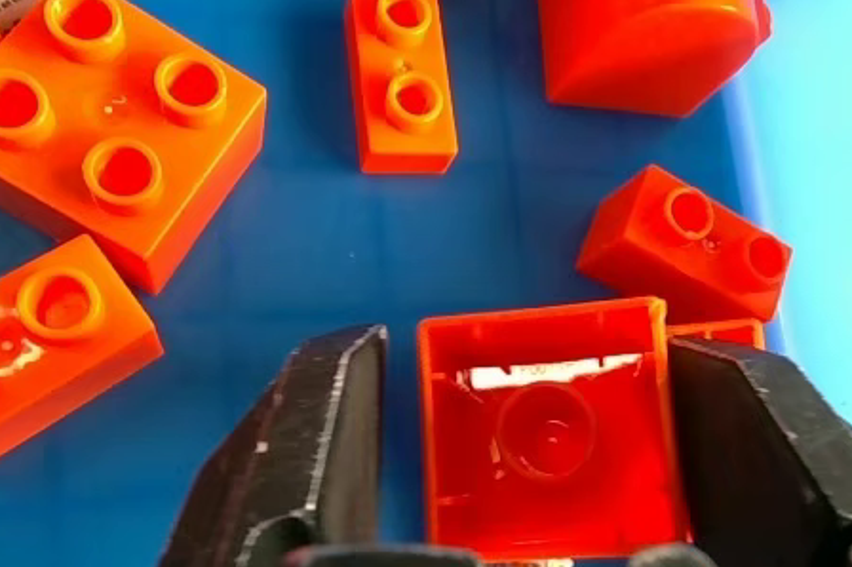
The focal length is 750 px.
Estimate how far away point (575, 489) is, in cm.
9.9
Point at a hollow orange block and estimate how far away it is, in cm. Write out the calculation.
Position in the image: (103, 128)
Edges: (37, 225), (162, 25)
Span in the image = √((162 - 37)² + (225 - 25)²) = 236 px
Physical span ≈ 3.2 cm
Depth = focal length × physical span / span in the image = 750 × 3.2 / 236 = 10.2 cm
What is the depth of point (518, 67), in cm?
13.7
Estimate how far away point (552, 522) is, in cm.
9.8
